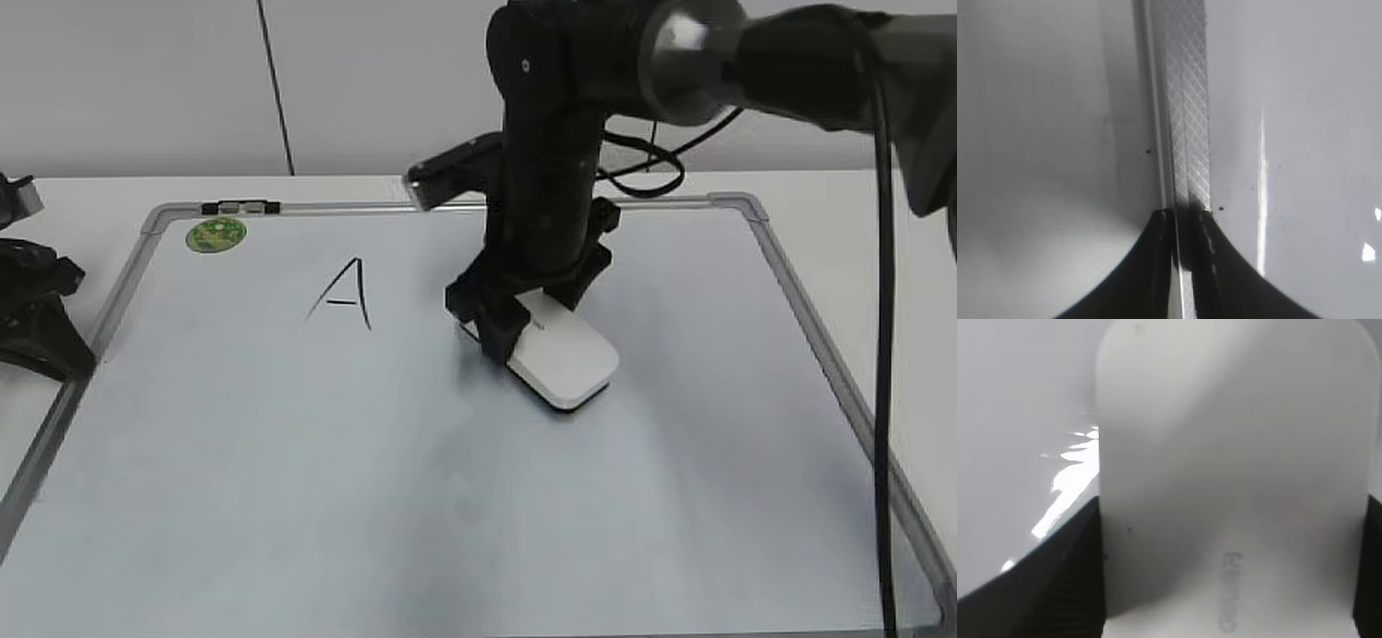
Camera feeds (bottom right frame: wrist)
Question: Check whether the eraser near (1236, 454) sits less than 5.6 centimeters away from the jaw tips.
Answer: yes

